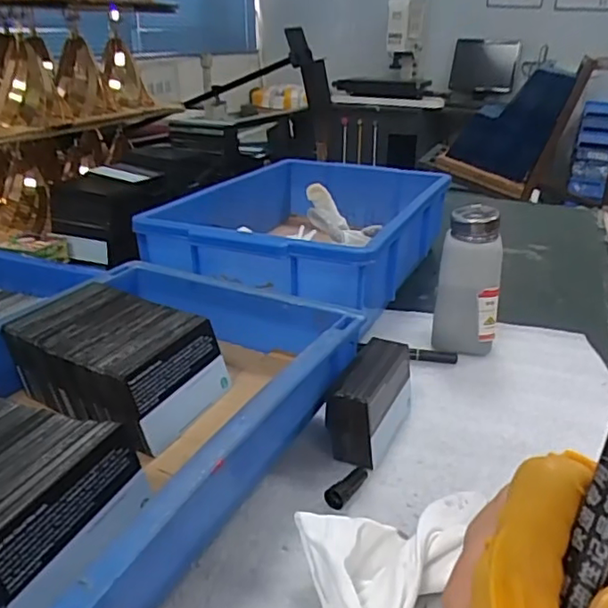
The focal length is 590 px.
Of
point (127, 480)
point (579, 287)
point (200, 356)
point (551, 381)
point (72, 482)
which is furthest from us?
point (579, 287)

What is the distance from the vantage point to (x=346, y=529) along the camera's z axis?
30.2 centimetres

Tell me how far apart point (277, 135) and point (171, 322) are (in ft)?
2.141

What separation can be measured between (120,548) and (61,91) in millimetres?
774

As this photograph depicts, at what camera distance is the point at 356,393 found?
37.3cm

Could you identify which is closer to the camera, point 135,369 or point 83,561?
point 83,561

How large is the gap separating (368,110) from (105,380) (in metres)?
2.663

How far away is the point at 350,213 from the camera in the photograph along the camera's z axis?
0.864 metres

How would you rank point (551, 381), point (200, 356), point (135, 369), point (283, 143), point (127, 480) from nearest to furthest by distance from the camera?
point (127, 480) < point (135, 369) < point (200, 356) < point (551, 381) < point (283, 143)

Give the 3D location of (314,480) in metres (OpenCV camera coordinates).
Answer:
(0.007, 0.112, 0.374)

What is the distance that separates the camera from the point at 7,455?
271 millimetres

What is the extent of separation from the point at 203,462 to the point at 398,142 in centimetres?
276.1

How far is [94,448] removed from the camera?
0.903ft

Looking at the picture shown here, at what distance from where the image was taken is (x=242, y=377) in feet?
1.389

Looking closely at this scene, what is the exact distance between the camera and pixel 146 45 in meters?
2.510

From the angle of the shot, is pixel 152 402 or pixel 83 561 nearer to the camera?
pixel 83 561

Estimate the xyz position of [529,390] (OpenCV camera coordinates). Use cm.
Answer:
(18.3, 7.0, 47.9)

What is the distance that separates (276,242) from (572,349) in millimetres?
285

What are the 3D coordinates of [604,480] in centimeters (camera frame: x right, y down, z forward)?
(7.2, 4.2, 14.1)

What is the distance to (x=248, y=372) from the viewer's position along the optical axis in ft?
1.414

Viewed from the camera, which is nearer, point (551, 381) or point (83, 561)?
point (83, 561)

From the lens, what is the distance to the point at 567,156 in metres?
2.646

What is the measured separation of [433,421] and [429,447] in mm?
33
